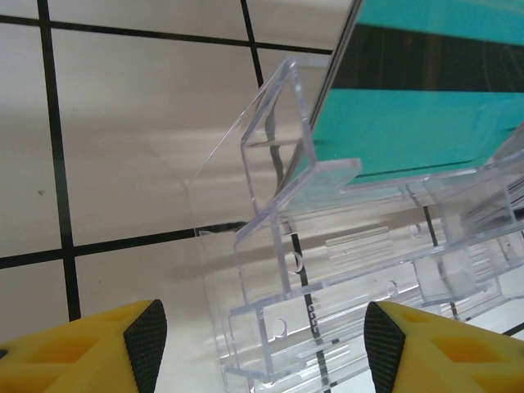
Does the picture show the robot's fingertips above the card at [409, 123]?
no
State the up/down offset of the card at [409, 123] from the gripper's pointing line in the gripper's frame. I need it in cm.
up: 5.3
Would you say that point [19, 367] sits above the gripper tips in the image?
no
